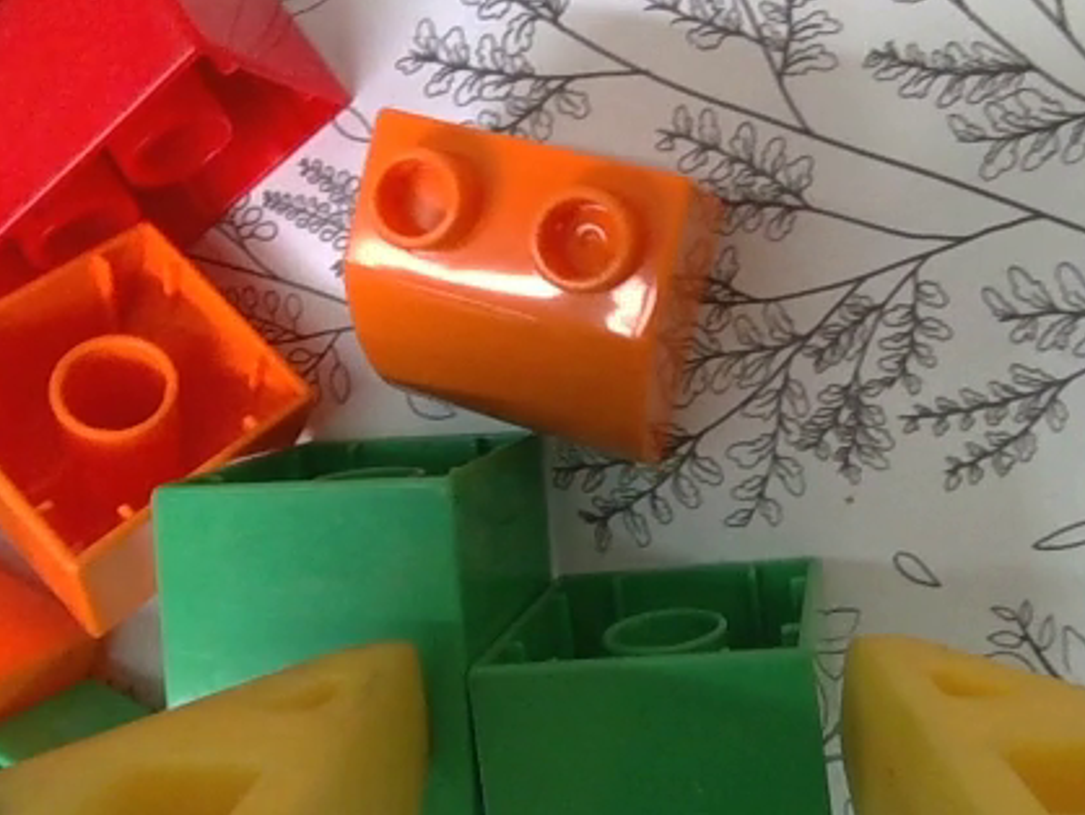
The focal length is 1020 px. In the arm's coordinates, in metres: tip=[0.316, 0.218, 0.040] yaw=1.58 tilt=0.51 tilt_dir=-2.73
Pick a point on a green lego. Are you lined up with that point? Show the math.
Green lego: pixel (647, 702)
Spot straight below the gripper: (635, 686)
Error right in the image ≈ 0.003 m
Error up in the image ≈ 0.000 m
Image right, in the arm's axes = (cos(yaw), sin(yaw)) = (cos(1.58), sin(1.58)) = (-0.009, 1.000)
Image up, in the arm's axes = (-sin(yaw), cos(yaw)) = (-1.000, -0.009)
Move = error right · image right + error up · image up = 0.003 · (-0.009, 1.000) + 0.000 · (-1.000, -0.009) = (0.000, 0.003) m
Goal = tip + move = (0.316, 0.218) + (0.000, 0.003) = (0.316, 0.221) m
Length of the move = √(0.000² + 0.003²) = 0.003 m
Lined up (within 0.02 m)? 0.003 < 0.02, so yes
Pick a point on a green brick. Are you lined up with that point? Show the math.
Green brick: pixel (86, 709)
Spot straight below the gripper: (635, 686)
Error right in the image ≈ -0.075 m
Error up in the image ≈ -0.014 m
Image right, in the arm's axes = (cos(yaw), sin(yaw)) = (cos(1.58), sin(1.58)) = (-0.009, 1.000)
Image up, in the arm's axes = (-sin(yaw), cos(yaw)) = (-1.000, -0.009)
Move = error right · image right + error up · image up = -0.075 · (-0.009, 1.000) + (-0.014) · (-1.000, -0.009) = (0.015, -0.075) m
Goal = tip + move = (0.316, 0.218) + (0.015, -0.075) = (0.331, 0.143) m
Length of the move = √(0.015² + (-0.075)²) = 0.076 m
Lined up (within 0.02 m)? 0.076 ≥ 0.02, so no
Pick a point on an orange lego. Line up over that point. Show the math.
Orange lego: pixel (525, 276)
Spot straight below the gripper: (635, 686)
Error right in the image ≈ -0.009 m
Error up in the image ≈ 0.037 m
Image right, in the arm's axes = (cos(yaw), sin(yaw)) = (cos(1.58), sin(1.58)) = (-0.009, 1.000)
Image up, in the arm's axes = (-sin(yaw), cos(yaw)) = (-1.000, -0.009)
Move = error right · image right + error up · image up = -0.009 · (-0.009, 1.000) + 0.037 · (-1.000, -0.009) = (-0.037, -0.009) m
Goal = tip + move = (0.316, 0.218) + (-0.037, -0.009) = (0.279, 0.209) m
Length of the move = √((-0.037)² + (-0.009)²) = 0.038 m
Lined up already (within 0.02 m)? 0.038 ≥ 0.02, so no
